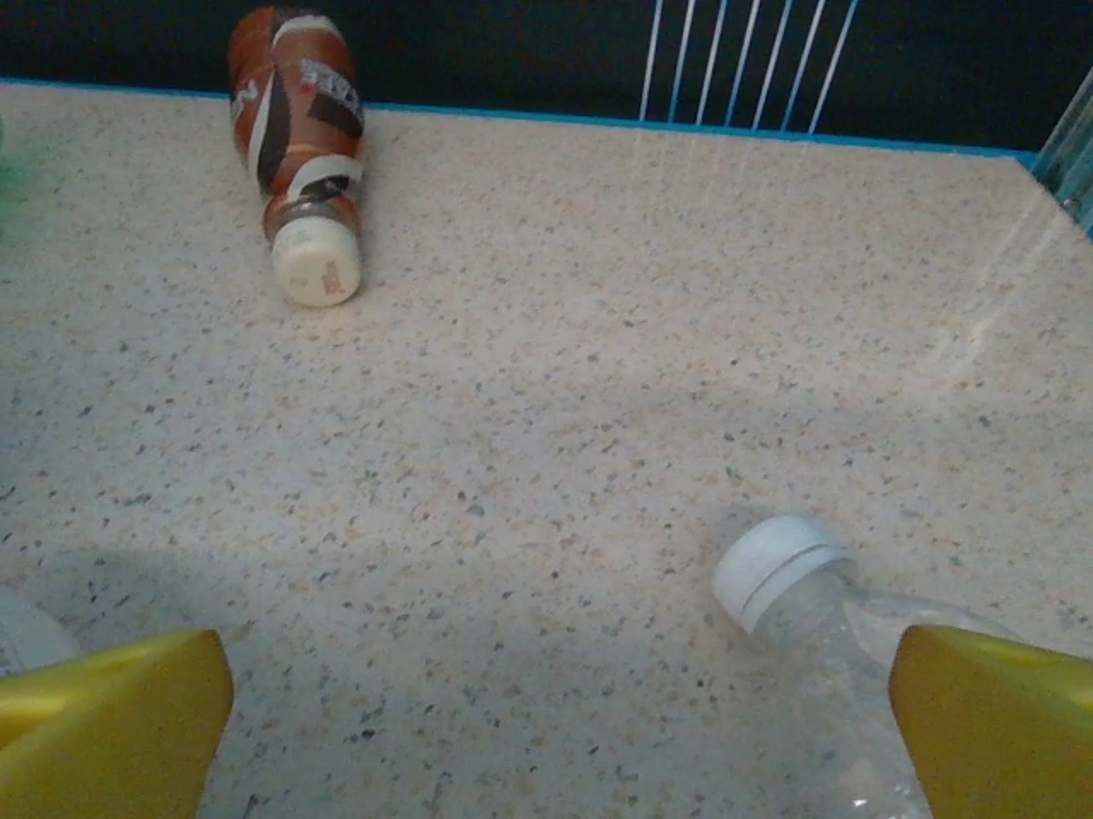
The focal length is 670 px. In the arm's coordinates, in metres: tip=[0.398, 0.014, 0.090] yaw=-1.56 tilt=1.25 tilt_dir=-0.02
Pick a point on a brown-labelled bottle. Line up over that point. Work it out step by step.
Brown-labelled bottle: pixel (299, 123)
Going straight down, the gripper lands at: (532, 818)
Error right in the picture ~ -0.101 m
Error up in the picture ~ 0.239 m
Picture right, in the arm's axes = (cos(yaw), sin(yaw)) = (cos(-1.56), sin(-1.56)) = (0.011, -1.000)
Picture up, in the arm's axes = (-sin(yaw), cos(yaw)) = (1.000, 0.011)
Move = error right * picture right + error up * picture up = -0.101 * (0.011, -1.000) + 0.239 * (1.000, 0.011) = (0.238, 0.104) m
Target = tip + move = (0.398, 0.014) + (0.238, 0.104) = (0.636, 0.118) m
Length of the move = sqrt(0.238**2 + 0.104**2) = 0.260 m
Lined up before moving (within 0.02 m)? 0.260 >= 0.02, so no
